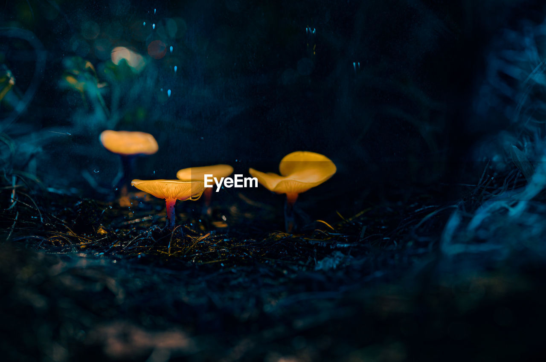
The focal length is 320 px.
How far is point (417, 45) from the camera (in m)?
0.161
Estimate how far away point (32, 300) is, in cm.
8.4
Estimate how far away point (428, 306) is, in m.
0.078
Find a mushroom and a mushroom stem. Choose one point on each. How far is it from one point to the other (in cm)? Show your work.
Mushroom: pixel (296, 178), depth ≈ 15.1 cm
Mushroom stem: pixel (124, 175), depth ≈ 17.3 cm
Difference in the image plane ≈ 9.0 cm
Depth difference = 17.3 − 15.1 = 2.2 cm
Total distance = √(difference in the image plane² + depth difference²) = √(9.0² + 2.2²) = 9.3 cm
